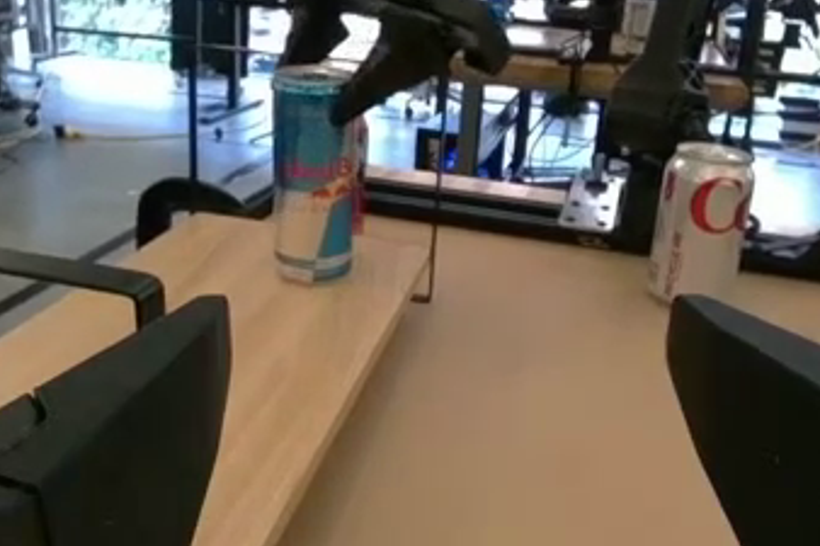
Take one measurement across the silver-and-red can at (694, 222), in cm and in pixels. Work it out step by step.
True span ~ 6.3 cm
Endpoints: (659, 217), (745, 231)
Apparent span = sqrt((745 - 659)**2 + (231 - 217)**2) = 87 px
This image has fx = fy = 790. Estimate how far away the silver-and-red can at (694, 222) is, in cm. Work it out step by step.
Depth = focal length * true span / apparent span = 790 * 6.3 / 87 = 57.2 cm
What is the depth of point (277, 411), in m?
0.381
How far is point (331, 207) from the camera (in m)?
0.509
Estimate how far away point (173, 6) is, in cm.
347.9
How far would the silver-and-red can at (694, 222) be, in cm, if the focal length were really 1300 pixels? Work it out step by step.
Depth = focal length * true span / apparent span = 1300 * 6.3 / 87 = 94.1 cm
